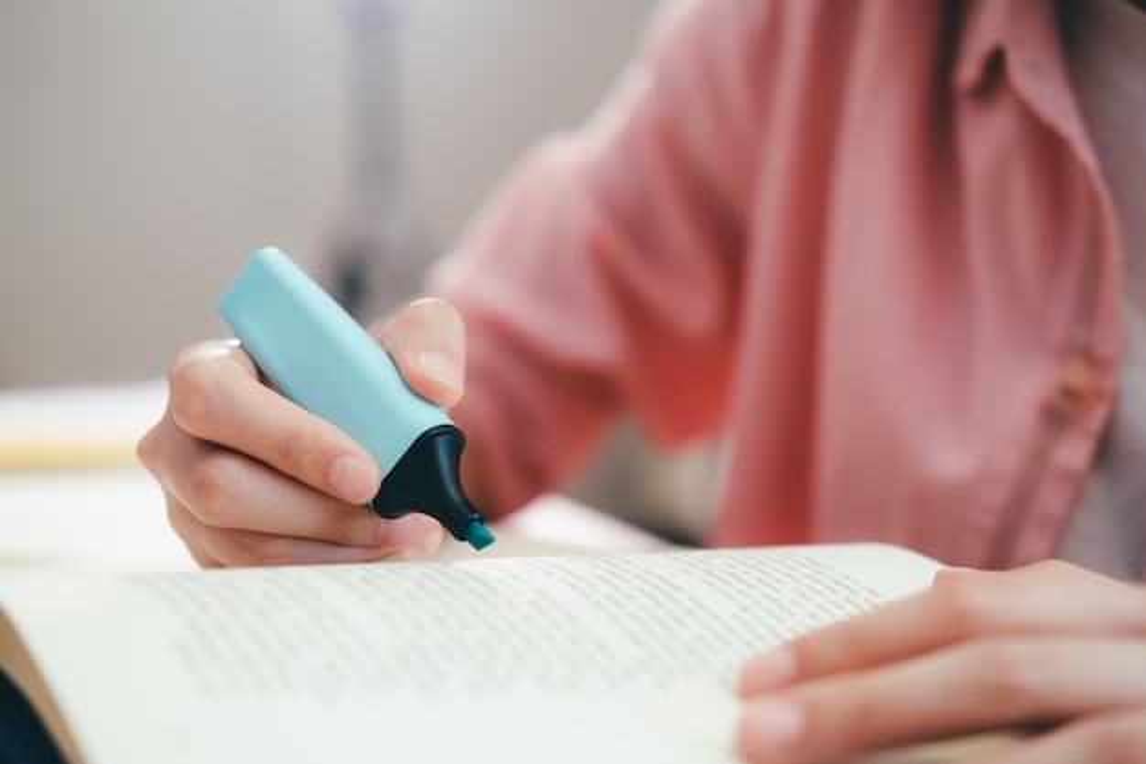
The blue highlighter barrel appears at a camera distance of 48.5 centimeters.
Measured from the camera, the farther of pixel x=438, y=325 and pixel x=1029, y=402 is pixel x=1029, y=402.
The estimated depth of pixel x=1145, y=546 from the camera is 59.7 centimeters.
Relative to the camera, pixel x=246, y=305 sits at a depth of 51.2 centimeters.
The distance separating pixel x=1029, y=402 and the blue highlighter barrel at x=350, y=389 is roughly 24.4 centimeters.
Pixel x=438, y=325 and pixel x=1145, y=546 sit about 25.0 centimeters from each other.
